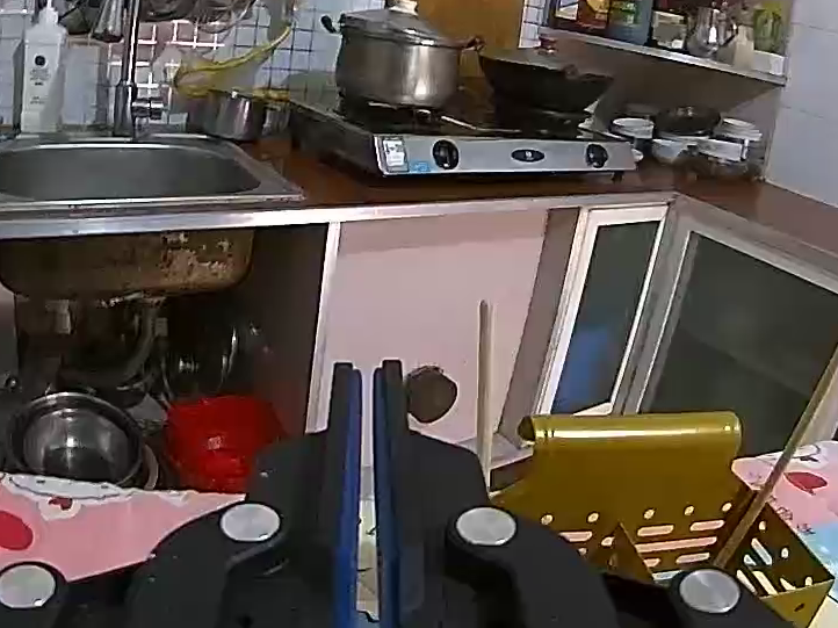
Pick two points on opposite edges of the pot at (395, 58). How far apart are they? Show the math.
True span ~ 28.6 cm
Edge pixels: (336, 72), (480, 39)
Apparent span = sqrt((480 - 336)**2 + (72 - 39)**2) = 148 px
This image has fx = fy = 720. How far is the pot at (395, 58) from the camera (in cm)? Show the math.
Distance = focal length * true span / apparent span = 720 * 28.6 / 148 = 139.1 cm
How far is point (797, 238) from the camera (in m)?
1.300
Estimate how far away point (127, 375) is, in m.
1.315
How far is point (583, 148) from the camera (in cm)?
147.8
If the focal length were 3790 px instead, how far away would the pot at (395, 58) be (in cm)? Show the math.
Distance = focal length * true span / apparent span = 3790 * 28.6 / 148 = 732.4 cm
